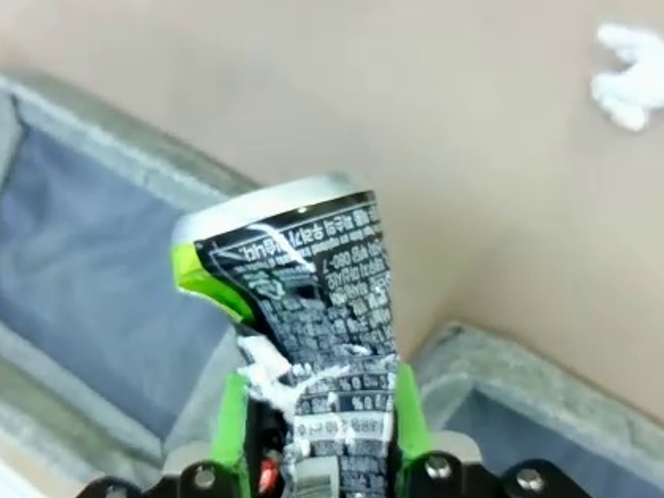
How distant is pixel (333, 235) from the can at pixel (306, 321)? Measure in inches.
=> The distance is about 0.7 inches.
Determine the additional camera distance of pixel (67, 292) over pixel (335, 376). Measure in inches.
=> Depth difference is 11.0 inches.
Distance between pixel (249, 490) and pixel (400, 110) please
Measure in inches.
=> I get 11.3 inches.
Is the camera more than 7 inches away from the can at pixel (306, 321)?
=> Nope
Which one's nearer, pixel (333, 235) or pixel (320, 146)?
=> Looks like pixel (333, 235).
From this vantage point, how far off is pixel (249, 490)? Measure in inches.
=> 4.3 inches or so.
